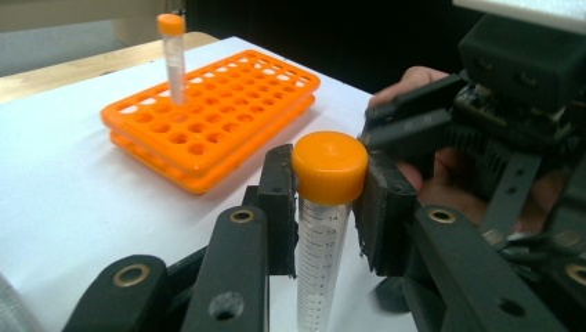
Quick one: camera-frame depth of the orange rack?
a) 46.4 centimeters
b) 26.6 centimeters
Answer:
b)
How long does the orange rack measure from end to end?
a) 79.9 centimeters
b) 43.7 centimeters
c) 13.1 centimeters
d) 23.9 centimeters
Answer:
d)
